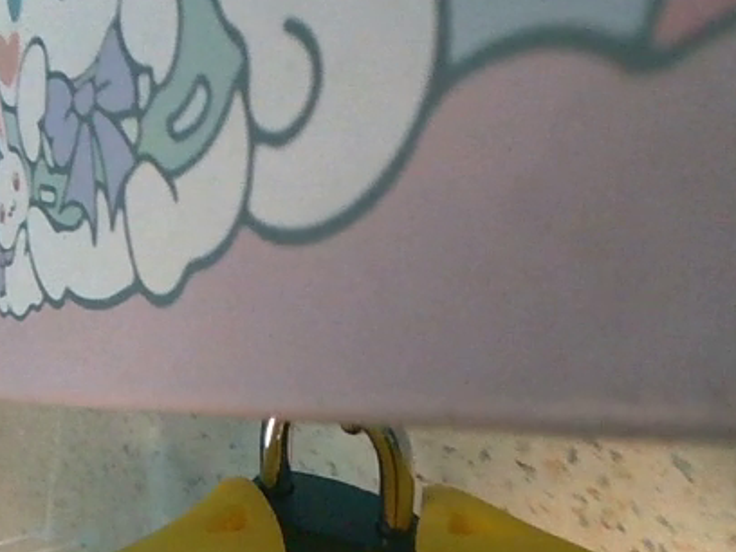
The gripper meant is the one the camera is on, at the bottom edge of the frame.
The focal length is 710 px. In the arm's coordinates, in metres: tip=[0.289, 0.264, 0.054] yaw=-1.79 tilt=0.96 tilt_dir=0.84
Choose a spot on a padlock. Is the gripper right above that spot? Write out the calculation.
Padlock: at (350, 536)
Going straight down, the gripper lands at: (553, 461)
Offset right in the image ≈ 0.008 m (measured parallel to the ground, though from here the point appears left of the landing spot)
Offset up in the image ≈ 0.003 m
Image right, in the arm's axes = (cos(yaw), sin(yaw)) = (cos(-1.79), sin(-1.79)) = (-0.217, -0.976)
Image up, in the arm's axes = (-sin(yaw), cos(yaw)) = (0.976, -0.217)
Move = offset right × image right + offset up × image up = 0.008 × (-0.217, -0.976) + 0.003 × (0.976, -0.217) = (0.001, -0.008) m
Target = tip + move = (0.289, 0.264) + (0.001, -0.008) = (0.290, 0.256) m
Length of the move = √(0.001² + (-0.008)²) = 0.008 m
Lined up (within 0.02 m)? 0.008 < 0.02, so yes
